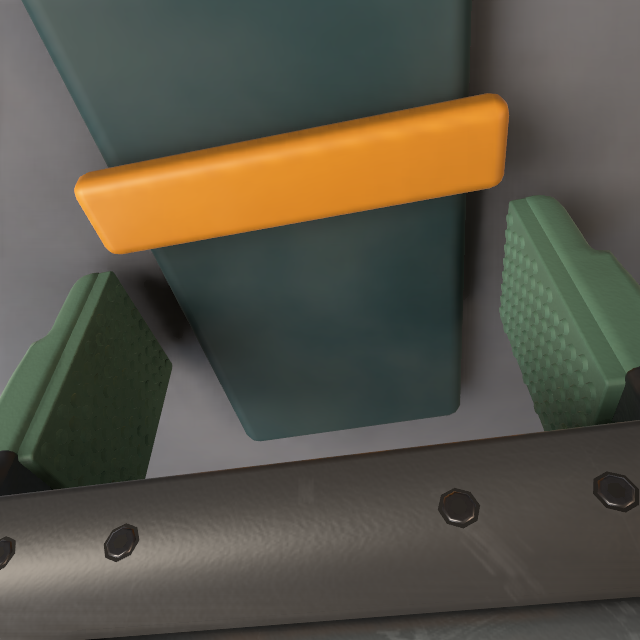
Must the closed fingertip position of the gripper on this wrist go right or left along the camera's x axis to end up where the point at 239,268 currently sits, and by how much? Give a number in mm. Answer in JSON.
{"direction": "left", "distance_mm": 18}

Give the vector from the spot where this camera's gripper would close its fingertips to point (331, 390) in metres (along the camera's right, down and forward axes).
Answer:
(0.004, 0.029, 0.024)

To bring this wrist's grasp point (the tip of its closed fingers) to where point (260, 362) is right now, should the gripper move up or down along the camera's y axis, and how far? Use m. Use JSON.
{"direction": "down", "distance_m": 0.019}

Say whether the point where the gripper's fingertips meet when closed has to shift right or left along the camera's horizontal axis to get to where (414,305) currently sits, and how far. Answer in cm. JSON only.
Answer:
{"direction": "right", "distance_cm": 2.6}

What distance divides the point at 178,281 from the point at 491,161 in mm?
75

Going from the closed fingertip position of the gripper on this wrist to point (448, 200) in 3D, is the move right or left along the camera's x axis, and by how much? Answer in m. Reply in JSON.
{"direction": "right", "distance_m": 0.029}

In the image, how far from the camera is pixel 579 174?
0.118 m

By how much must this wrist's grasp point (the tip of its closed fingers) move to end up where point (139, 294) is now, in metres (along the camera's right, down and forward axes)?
(-0.049, 0.000, 0.006)

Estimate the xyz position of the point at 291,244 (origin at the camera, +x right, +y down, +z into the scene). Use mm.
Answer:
(-7, -17, 116)

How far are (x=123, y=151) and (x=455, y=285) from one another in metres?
0.082

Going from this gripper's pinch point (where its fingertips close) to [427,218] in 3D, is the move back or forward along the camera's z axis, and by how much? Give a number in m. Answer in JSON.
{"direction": "back", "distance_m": 0.019}

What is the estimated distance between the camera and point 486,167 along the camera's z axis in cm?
9.7

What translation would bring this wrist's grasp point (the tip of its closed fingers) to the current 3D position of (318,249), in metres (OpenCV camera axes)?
(0.001, -0.010, -0.014)

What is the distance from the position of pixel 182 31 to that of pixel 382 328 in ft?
0.274

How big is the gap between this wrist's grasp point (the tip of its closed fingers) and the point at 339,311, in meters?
0.008

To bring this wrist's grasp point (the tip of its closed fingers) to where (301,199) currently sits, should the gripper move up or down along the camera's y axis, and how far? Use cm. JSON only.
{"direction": "up", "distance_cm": 1.7}

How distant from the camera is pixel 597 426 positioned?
0.064 m

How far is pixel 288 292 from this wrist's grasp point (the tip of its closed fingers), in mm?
9

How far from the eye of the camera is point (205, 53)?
87 mm

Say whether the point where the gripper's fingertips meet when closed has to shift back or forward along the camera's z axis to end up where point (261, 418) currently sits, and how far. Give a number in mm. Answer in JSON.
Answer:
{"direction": "forward", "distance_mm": 33}
